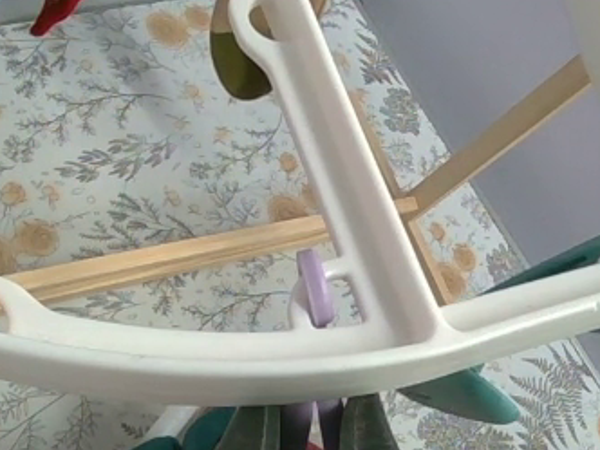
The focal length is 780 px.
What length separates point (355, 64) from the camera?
2.753 feet

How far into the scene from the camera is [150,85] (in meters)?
0.688

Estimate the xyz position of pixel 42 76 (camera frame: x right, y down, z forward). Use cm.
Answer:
(-20.4, -11.6, 63.5)

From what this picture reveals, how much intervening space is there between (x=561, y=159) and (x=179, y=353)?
2.561 ft

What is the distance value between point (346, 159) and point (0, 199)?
19.38 inches

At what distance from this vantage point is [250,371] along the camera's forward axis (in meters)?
0.113

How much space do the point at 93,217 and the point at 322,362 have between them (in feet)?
1.673

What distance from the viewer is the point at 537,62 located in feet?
2.698

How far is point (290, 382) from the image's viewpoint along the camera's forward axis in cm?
11.5

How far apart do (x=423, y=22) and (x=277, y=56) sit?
0.810 meters

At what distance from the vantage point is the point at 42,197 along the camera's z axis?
58.6 centimetres

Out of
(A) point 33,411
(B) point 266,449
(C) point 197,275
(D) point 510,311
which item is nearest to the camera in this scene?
(B) point 266,449

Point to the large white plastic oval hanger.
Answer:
[154,355]

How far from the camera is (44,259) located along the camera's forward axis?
56.3 cm

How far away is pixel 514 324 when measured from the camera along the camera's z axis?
0.417ft

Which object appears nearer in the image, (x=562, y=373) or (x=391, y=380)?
(x=391, y=380)

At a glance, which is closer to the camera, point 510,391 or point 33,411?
point 33,411

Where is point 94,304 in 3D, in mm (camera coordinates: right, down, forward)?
(-149, 59, 566)
